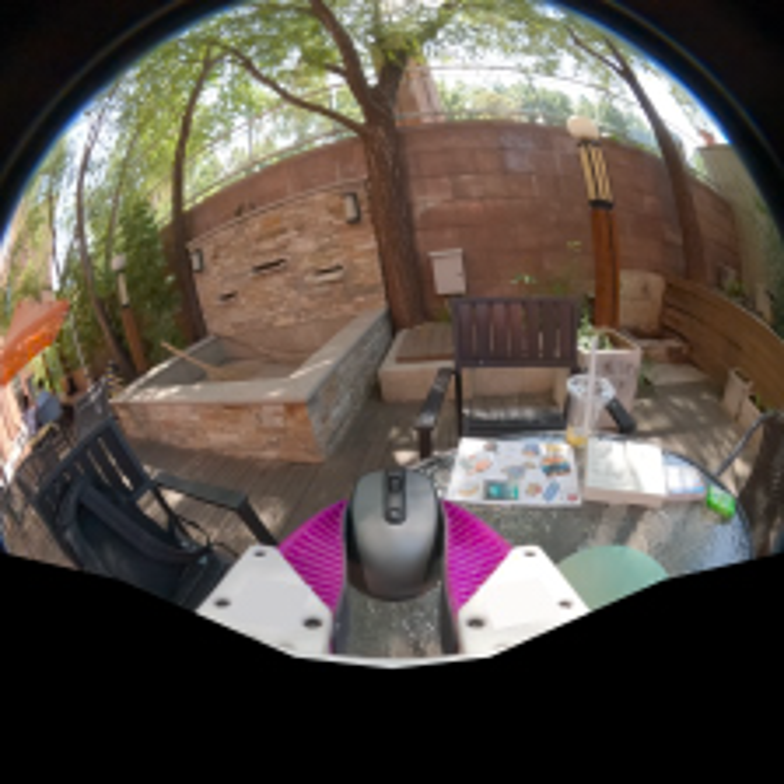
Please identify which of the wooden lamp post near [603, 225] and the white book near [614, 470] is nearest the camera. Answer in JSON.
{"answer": "white book"}
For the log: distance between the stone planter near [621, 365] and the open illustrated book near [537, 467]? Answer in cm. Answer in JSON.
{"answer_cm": 137}
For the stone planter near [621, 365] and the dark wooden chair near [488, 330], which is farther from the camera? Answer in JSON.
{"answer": "stone planter"}
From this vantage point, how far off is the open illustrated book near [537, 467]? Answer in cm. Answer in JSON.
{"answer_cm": 45}
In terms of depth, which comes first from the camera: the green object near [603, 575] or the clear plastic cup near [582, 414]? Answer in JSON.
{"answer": "green object"}
